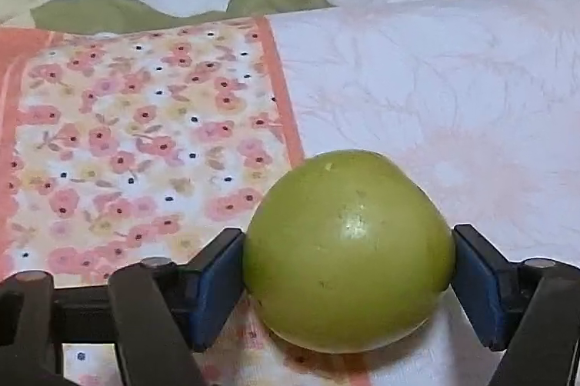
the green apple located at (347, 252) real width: 4.9cm.
